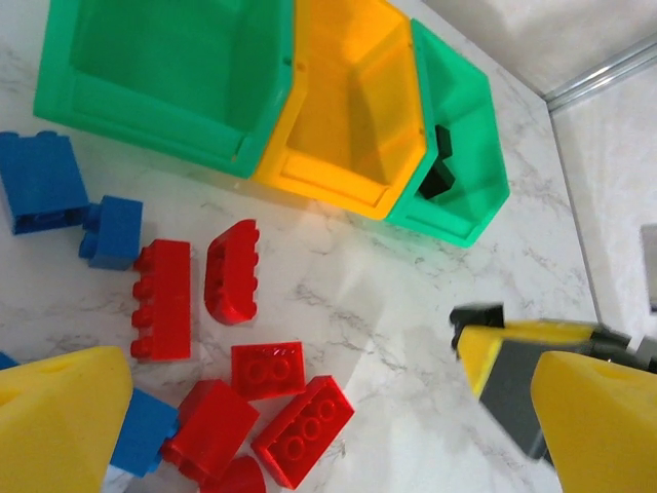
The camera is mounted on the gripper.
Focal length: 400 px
the point at [130, 291] behind the point at [15, 301] (depth): 3.4 centimetres
estimated depth of the point at [466, 229]: 38.9 centimetres
the point at [466, 229] ↔ the point at [318, 39] distance: 22.5 centimetres
camera range to the point at [318, 39]: 36.5 centimetres
the point at [297, 184] camera range: 28.2 centimetres
